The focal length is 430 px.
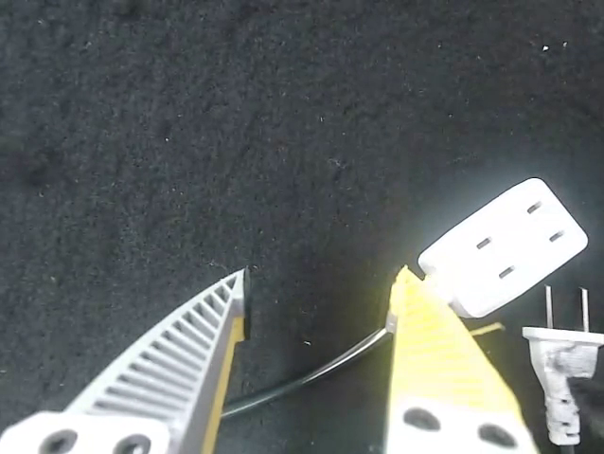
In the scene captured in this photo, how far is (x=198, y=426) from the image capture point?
80 mm

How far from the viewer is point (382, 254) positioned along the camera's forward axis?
0.526ft

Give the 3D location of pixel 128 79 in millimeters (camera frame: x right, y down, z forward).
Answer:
(-69, -59, 170)

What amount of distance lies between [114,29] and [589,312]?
0.698ft

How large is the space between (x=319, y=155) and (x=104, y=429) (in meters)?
0.121

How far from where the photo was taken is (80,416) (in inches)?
2.87

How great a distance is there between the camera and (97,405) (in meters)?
0.078

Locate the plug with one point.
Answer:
[565, 356]

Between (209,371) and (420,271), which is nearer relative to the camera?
(209,371)

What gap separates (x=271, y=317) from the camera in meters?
0.153

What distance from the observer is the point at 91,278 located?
15.3 cm

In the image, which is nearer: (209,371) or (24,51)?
(209,371)

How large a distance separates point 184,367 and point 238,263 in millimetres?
71

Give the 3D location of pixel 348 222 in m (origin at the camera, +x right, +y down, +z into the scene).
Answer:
(0.018, -0.002, 0.162)

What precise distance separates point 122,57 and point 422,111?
123 millimetres

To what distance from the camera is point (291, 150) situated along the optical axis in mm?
167

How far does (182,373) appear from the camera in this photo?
0.283ft
